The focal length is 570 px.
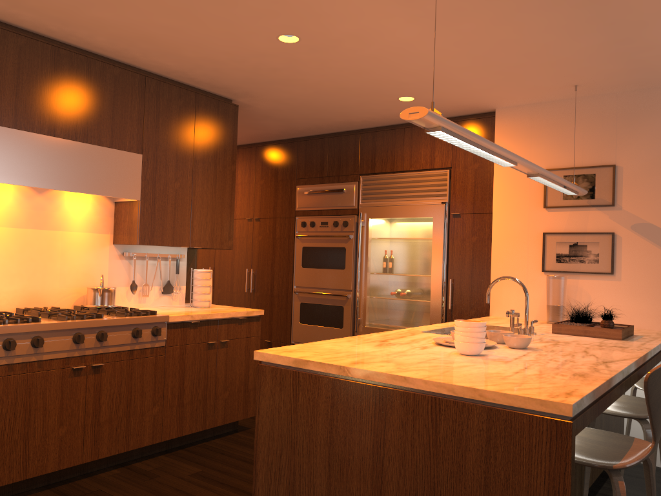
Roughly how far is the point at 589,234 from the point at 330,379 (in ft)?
9.22

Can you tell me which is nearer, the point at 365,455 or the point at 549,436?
the point at 549,436

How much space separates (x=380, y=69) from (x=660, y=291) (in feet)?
7.95

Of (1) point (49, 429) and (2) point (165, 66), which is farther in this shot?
(2) point (165, 66)

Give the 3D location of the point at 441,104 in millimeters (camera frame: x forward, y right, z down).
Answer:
(4589, 887, -1146)

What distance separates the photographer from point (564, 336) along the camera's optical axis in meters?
3.34

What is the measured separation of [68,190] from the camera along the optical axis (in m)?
3.52

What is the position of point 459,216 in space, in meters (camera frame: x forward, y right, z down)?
(4.84, 1.09, -0.26)

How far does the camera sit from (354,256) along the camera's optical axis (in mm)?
5448

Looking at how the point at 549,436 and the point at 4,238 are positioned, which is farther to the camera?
the point at 4,238

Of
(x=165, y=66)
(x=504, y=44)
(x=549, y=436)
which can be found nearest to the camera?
(x=549, y=436)

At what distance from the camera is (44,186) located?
3401mm

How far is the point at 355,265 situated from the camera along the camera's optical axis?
5461 millimetres

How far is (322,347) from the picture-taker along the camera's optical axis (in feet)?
8.51

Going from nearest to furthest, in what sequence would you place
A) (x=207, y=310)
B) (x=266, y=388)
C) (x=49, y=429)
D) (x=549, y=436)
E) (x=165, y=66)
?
1. (x=549, y=436)
2. (x=266, y=388)
3. (x=49, y=429)
4. (x=165, y=66)
5. (x=207, y=310)

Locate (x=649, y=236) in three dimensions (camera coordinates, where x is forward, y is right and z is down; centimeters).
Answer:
(396, 220, -8)

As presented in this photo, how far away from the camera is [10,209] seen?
3.54 metres

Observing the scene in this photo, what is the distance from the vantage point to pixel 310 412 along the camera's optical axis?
2.23m

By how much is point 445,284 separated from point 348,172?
1475 mm

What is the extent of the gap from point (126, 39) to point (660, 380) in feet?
10.6

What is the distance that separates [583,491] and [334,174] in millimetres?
3532

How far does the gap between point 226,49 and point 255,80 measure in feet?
1.96

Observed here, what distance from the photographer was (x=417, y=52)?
3479 millimetres
